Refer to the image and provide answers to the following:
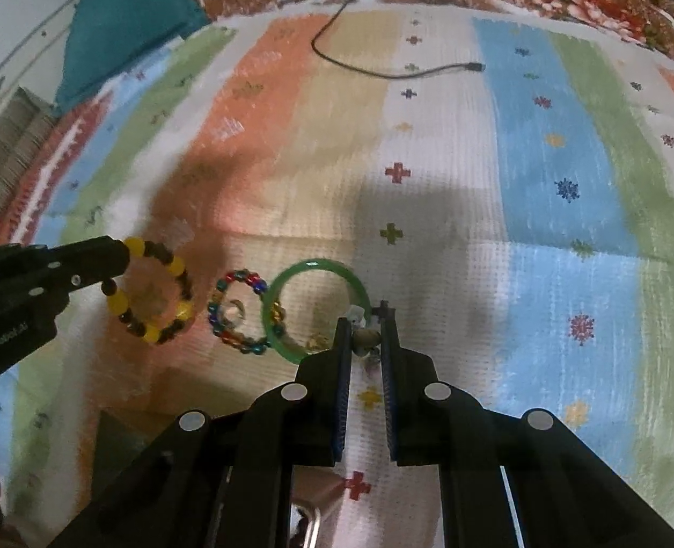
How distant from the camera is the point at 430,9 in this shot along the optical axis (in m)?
0.372

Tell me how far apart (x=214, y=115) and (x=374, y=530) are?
416 millimetres

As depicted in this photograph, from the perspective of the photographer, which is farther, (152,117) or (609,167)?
(152,117)

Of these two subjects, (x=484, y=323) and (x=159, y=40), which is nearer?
(x=484, y=323)

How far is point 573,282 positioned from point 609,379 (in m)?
0.075

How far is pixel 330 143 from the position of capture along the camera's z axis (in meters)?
0.281

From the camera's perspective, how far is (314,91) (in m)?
0.318

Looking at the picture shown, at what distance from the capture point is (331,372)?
9.2 cm

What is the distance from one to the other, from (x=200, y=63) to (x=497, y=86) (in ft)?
1.403

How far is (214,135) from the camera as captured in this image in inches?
12.59

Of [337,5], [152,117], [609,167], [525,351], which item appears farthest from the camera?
[337,5]

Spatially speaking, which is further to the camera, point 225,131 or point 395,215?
point 225,131

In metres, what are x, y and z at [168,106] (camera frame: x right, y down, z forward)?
(-0.241, -0.225, 0.373)

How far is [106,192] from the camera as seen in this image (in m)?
0.320

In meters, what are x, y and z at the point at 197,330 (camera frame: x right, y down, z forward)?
(-0.107, 0.044, 0.234)

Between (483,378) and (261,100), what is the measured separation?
34.7 centimetres

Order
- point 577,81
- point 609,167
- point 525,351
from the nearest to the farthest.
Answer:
point 525,351 → point 609,167 → point 577,81

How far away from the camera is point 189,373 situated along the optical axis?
22.0 cm

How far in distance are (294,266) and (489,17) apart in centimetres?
46.9

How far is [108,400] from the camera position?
0.695 feet

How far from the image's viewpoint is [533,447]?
5.6cm

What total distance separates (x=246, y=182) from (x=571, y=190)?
281mm

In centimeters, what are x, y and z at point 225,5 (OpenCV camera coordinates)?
(-26.6, -57.3, 51.2)
